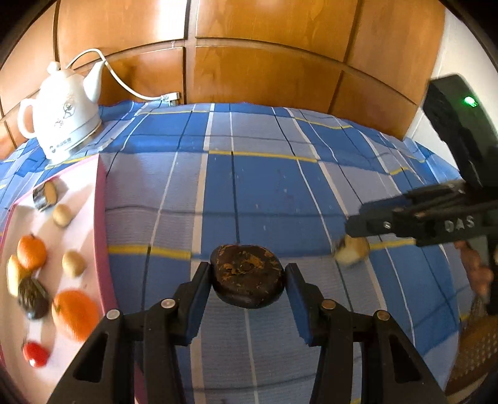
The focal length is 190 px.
A gripper closing on the dark brown fruit near (248, 274) needs an opening of about 4 centimetres.
Between the dark brown fruit near (248, 274) and the blue checked cloth near (199, 177), the lens is nearest to the dark brown fruit.
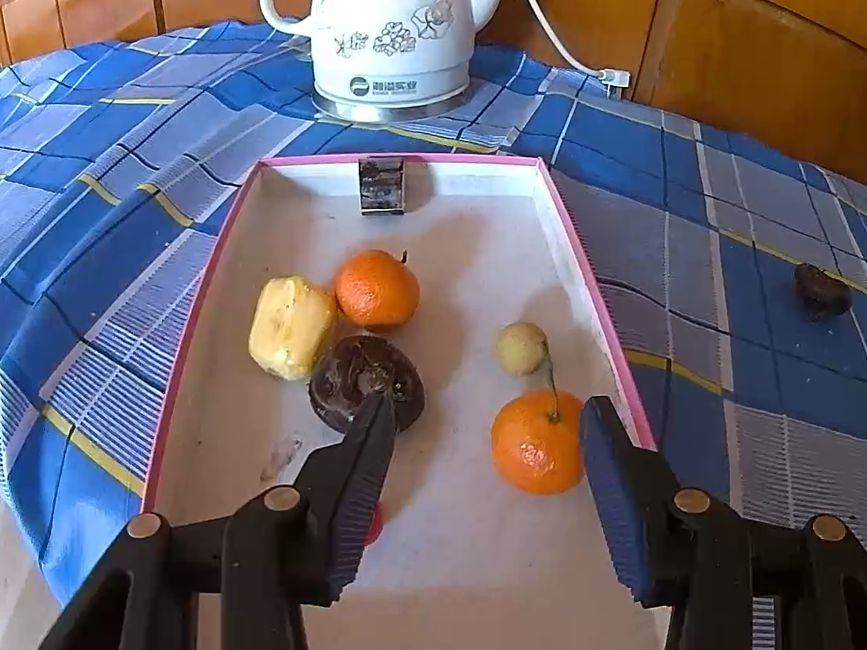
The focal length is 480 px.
A gripper closing on the small tan fruit near (520, 343) needs an opening of about 2 centimetres.
Between the white kettle near (399, 11) and the tray near (485, 622), the lens is nearest to the tray.
